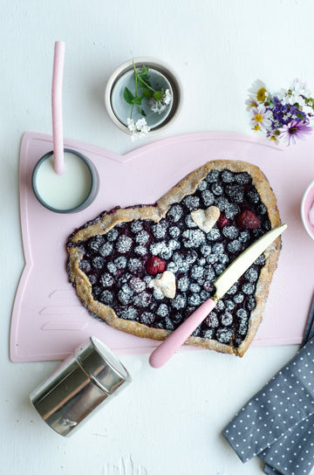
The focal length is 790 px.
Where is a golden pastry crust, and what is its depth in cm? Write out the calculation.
Location: (156, 217)
Endpoints: (74, 284), (278, 221)
Size in the image = √((278 - 74)² + (284 - 221)²) = 214 px
Physical size ≈ 26.0 cm
Distance = focal length × physical size / size in the image = 790 × 26.0 / 214 = 96.0 cm
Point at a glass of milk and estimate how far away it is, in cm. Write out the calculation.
Location: (65, 183)
Endpoints: (31, 183), (98, 182)
Size in the image = √((98 - 31)² + (183 - 182)²) = 67 px
Physical size ≈ 7.9 cm
Distance = focal length × physical size / size in the image = 790 × 7.9 / 67 = 93.1 cm
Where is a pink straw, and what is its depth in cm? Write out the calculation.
Location: (58, 107)
Endpoints: (58, 41), (58, 174)
Size in the image = 174 - 41 = 133 px
Physical size ≈ 14.8 cm
Distance = focal length × physical size / size in the image = 790 × 14.8 / 133 = 87.9 cm
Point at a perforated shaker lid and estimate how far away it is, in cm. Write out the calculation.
Location: (101, 365)
Endpoints: (82, 345), (119, 385)
Size in the image = √((119 - 82)² + (385 - 345)²) = 54 px
Physical size ≈ 6.4 cm
Distance = focal length × physical size / size in the image = 790 × 6.4 / 54 = 93.6 cm
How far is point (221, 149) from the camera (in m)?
0.975
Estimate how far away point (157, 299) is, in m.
0.956
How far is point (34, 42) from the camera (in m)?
0.975
